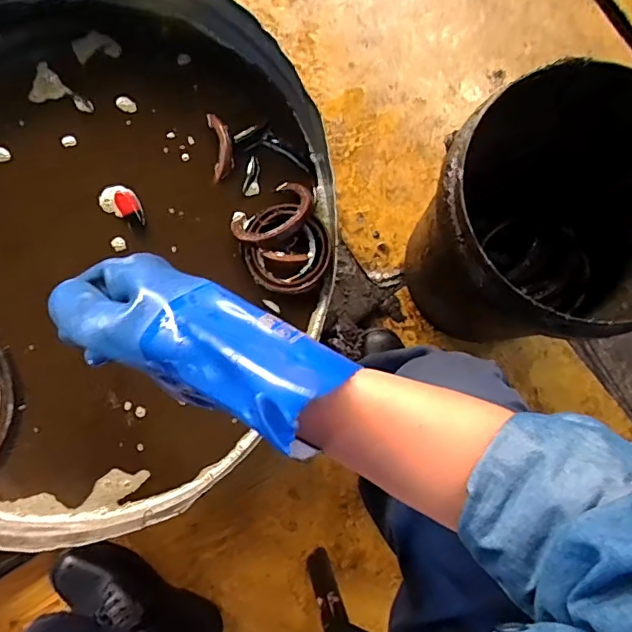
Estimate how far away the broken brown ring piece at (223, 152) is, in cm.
52.9
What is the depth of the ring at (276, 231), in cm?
51.2
